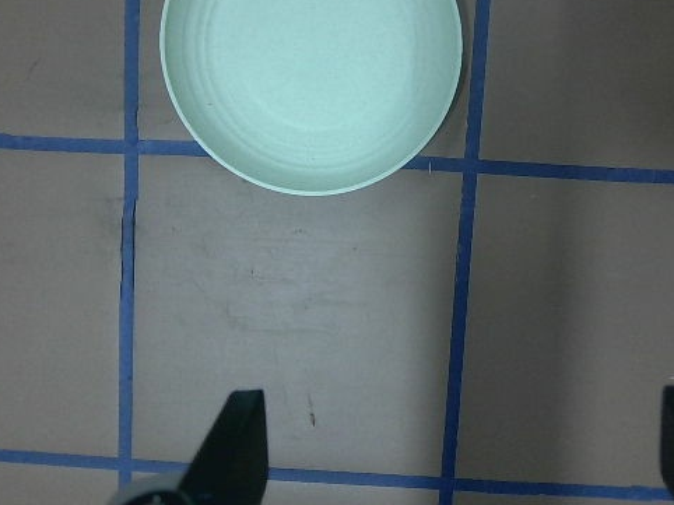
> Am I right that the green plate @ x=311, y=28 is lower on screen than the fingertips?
No
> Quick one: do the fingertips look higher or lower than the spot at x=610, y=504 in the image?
Higher
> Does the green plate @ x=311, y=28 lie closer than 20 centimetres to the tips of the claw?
No
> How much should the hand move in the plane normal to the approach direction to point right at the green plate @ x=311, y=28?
Left by 8.1 centimetres, up by 12.5 centimetres
